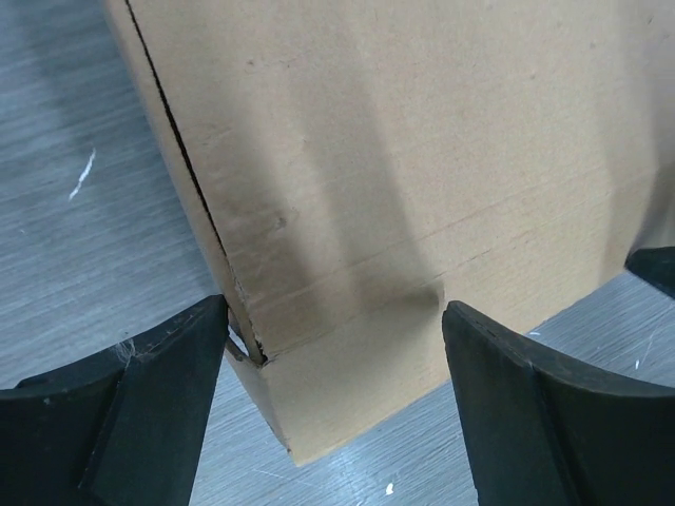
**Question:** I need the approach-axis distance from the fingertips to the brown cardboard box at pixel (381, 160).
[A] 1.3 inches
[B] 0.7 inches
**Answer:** [A]

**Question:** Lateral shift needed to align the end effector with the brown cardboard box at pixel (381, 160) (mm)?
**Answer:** right: 17 millimeters

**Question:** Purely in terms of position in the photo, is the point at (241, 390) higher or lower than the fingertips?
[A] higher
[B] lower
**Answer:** [B]

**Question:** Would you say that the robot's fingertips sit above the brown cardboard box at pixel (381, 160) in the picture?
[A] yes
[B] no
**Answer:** [B]

